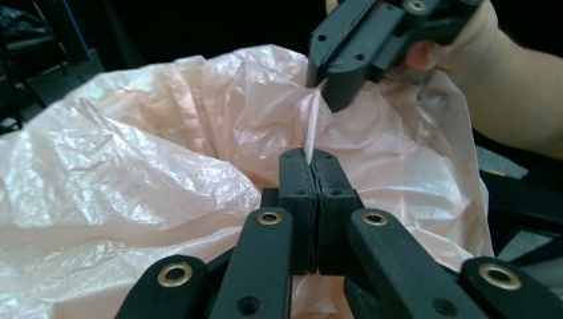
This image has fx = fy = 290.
Need depth of the point at <52, 76> from the camera. I need it in cm. Roughly is fine. Use a full sentence. The camera depth at the point at <52, 76> is 220 cm.
checking depth order, the point at <17, 103> or the point at <37, 43> nearer the camera? Use a full sentence. The point at <17, 103> and the point at <37, 43> differ in depth, and the closer of them is the point at <17, 103>.
Is the point at <68, 72> further back in the scene than the point at <300, 242>? Yes.
